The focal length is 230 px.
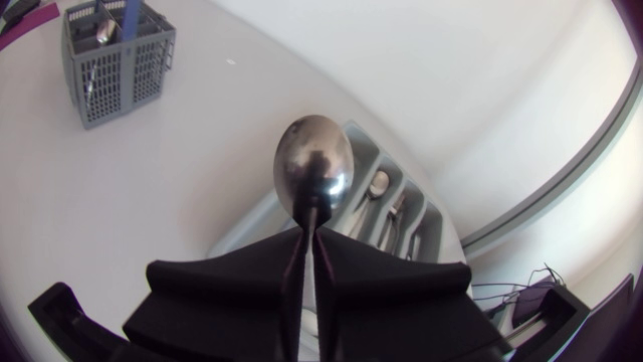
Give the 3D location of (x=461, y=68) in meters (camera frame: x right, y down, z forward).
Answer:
(0.420, -0.283, 0.497)

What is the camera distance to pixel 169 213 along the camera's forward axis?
0.215 metres

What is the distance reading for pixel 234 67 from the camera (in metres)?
0.444

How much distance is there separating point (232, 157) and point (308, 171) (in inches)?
10.06

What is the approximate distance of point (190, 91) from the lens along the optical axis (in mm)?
337

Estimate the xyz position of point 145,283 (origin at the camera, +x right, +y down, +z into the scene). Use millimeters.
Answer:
(-163, 111, 158)

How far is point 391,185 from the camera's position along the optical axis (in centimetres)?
41.9

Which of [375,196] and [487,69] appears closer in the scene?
[375,196]

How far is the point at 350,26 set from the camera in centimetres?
56.2

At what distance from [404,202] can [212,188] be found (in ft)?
1.159

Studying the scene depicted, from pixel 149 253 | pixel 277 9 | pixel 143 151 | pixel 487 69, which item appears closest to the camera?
pixel 149 253

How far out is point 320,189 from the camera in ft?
0.270

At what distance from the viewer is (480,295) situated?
731mm

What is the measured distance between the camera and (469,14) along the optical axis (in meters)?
0.398

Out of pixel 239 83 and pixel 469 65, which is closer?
pixel 239 83

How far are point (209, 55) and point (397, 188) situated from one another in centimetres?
47.8

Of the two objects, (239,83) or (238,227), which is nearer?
(238,227)

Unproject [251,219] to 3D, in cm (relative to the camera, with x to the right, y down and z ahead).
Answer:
(-6.3, 5.2, 22.6)

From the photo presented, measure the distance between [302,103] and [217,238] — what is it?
1.173 ft

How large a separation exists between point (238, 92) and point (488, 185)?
32.27 inches

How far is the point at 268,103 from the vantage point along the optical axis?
43.0cm

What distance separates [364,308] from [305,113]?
0.462m

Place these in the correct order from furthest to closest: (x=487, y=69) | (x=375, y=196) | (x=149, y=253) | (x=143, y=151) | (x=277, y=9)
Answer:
(x=277, y=9) > (x=487, y=69) > (x=375, y=196) > (x=143, y=151) > (x=149, y=253)
